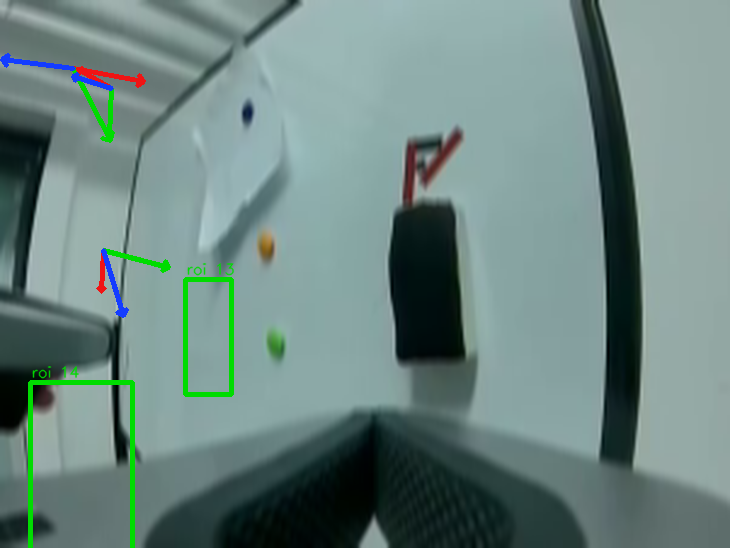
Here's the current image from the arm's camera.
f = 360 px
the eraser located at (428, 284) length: 4.5 in.
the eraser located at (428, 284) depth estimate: 9.7 in.
